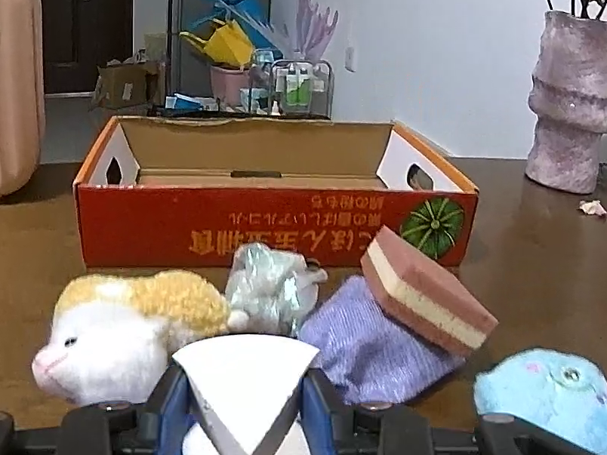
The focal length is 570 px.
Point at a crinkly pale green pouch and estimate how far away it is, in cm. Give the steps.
Position in the image: (269, 286)
Edge pixels: (227, 280), (314, 304)
Apparent size = √((314 − 227)² + (304 − 280)²) = 90 px
Physical size ≈ 5.8 cm
Distance from the camera = focal length × physical size ÷ apparent size = 570 × 5.8 ÷ 90 = 36.7 cm
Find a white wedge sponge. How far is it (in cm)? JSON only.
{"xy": [243, 403], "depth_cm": 13.4}
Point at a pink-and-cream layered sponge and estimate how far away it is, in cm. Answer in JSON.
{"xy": [424, 301], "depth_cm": 31.1}
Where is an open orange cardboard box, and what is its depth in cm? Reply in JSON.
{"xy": [273, 222], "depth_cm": 43.8}
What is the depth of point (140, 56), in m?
4.52
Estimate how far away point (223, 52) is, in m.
2.66
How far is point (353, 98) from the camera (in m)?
1.97
